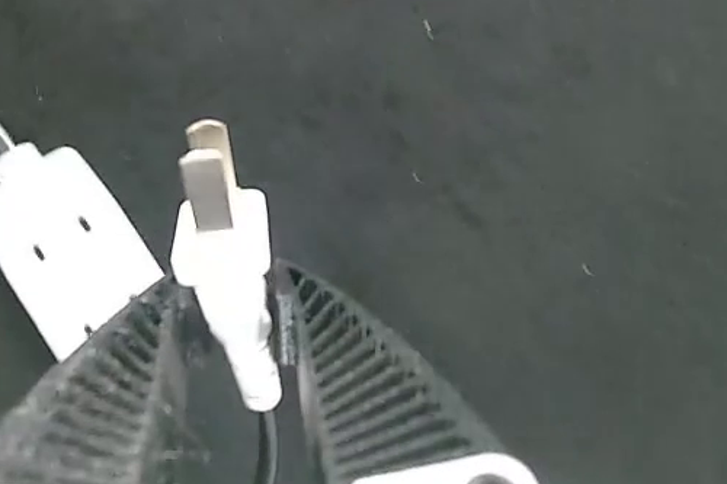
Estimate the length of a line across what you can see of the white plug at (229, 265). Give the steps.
True size ≈ 1.8 cm
Edges: (174, 270), (271, 263)
Apparent size = sqrt((271 - 174)^2 + (270 - 263)^2) = 97 px
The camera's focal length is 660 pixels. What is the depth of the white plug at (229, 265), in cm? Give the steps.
Depth = focal length * true size / apparent size = 660 * 1.8 / 97 = 12.2 cm
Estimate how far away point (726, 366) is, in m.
0.21
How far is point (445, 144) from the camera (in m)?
0.20
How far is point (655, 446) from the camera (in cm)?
19.7
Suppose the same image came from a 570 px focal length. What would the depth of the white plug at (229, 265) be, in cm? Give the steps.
Depth = focal length * true size / apparent size = 570 * 1.8 / 97 = 10.6 cm
